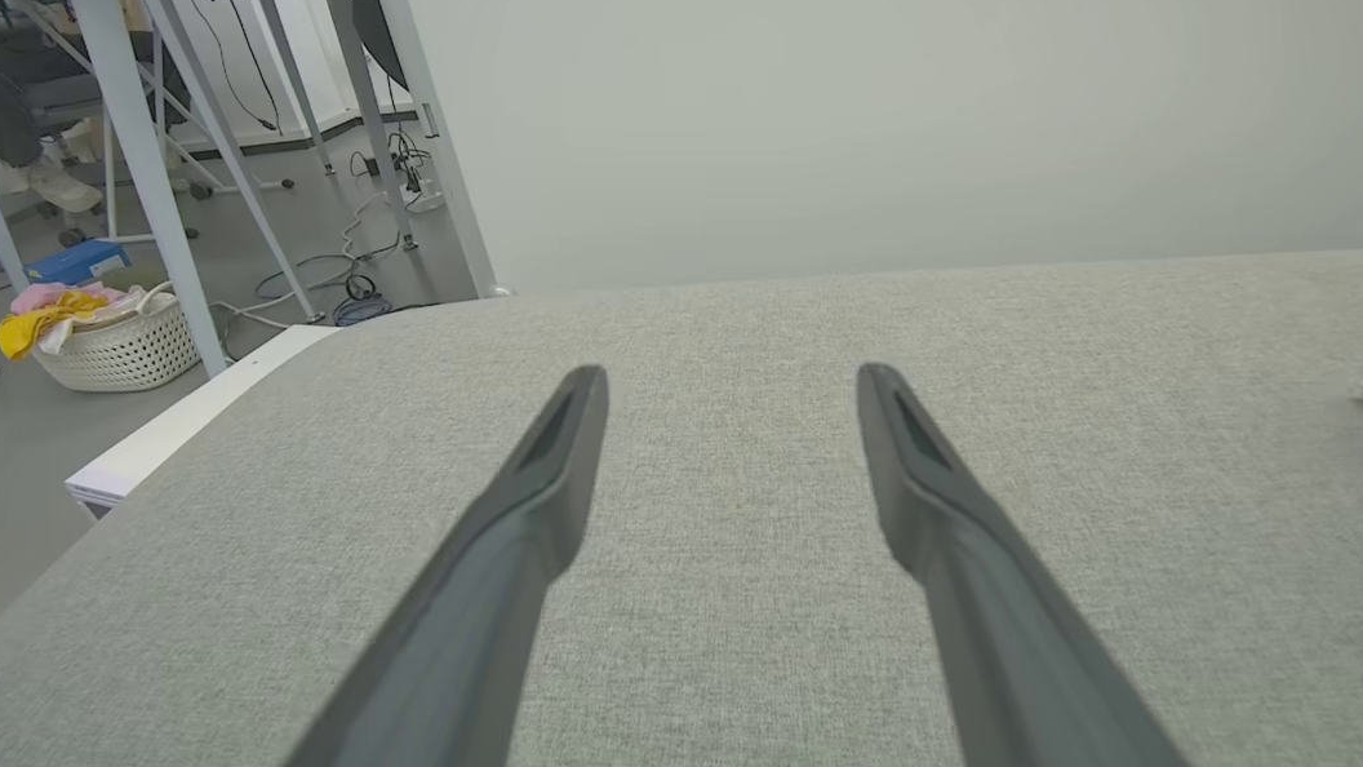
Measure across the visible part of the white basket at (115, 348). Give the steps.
Real span ≈ 12.9 cm
Endpoints: (104, 325), (135, 390)
Apparent span = √((135 − 104)² + (390 − 325)²) = 72 px
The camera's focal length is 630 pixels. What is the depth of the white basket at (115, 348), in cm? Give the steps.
Depth = focal length × real span ÷ apparent span = 630 × 12.9 ÷ 72 = 112.9 cm
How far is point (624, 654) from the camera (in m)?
0.208
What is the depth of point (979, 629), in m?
0.065
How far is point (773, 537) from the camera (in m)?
0.238
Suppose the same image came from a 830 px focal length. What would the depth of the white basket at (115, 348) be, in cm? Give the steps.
Depth = focal length × real span ÷ apparent span = 830 × 12.9 ÷ 72 = 148.7 cm
